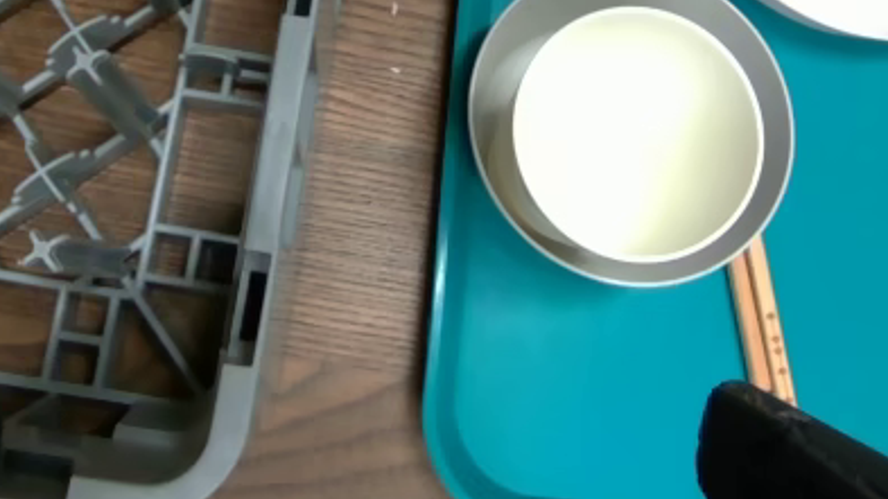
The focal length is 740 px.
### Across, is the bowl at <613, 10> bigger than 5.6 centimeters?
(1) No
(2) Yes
2

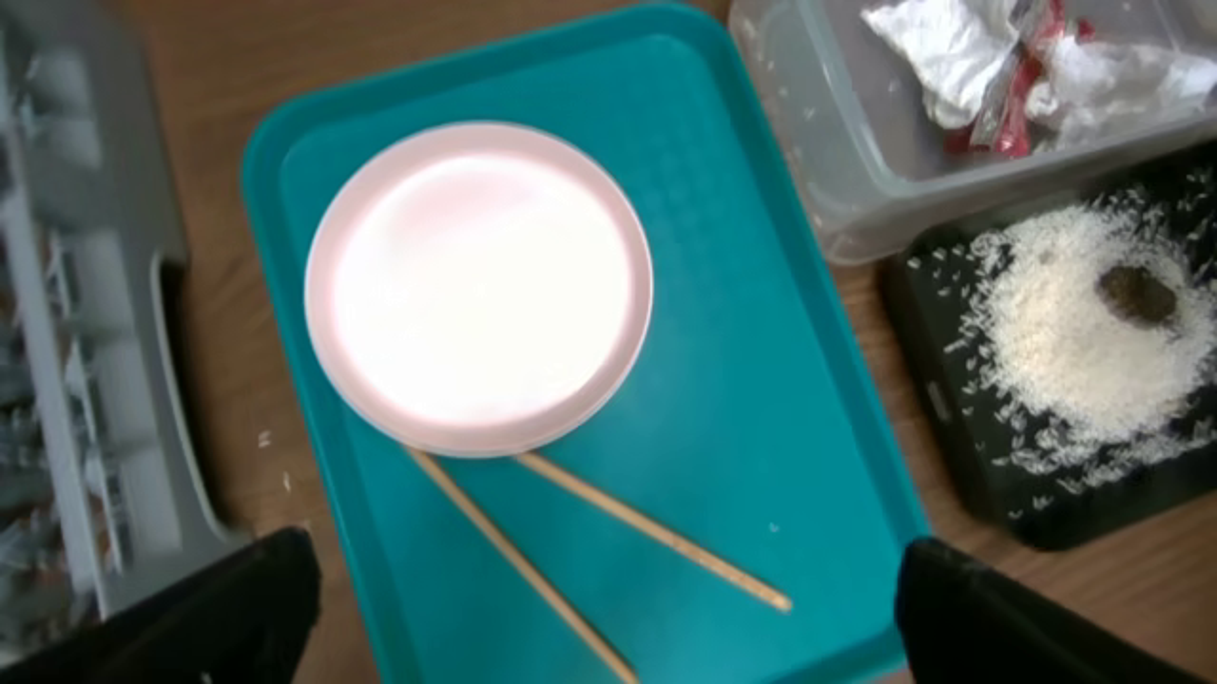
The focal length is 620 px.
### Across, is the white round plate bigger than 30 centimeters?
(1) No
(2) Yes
1

